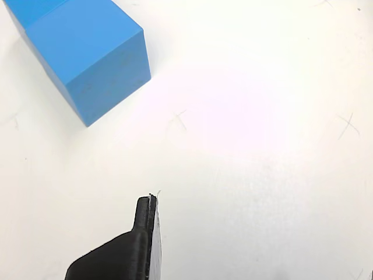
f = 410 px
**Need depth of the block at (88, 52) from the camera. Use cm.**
19.6 cm

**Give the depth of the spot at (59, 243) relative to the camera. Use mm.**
209 mm

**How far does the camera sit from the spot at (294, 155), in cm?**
23.3 cm

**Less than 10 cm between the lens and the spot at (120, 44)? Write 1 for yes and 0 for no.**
0

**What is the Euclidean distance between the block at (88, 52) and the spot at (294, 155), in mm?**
131 mm

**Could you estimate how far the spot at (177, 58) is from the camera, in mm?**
257 mm

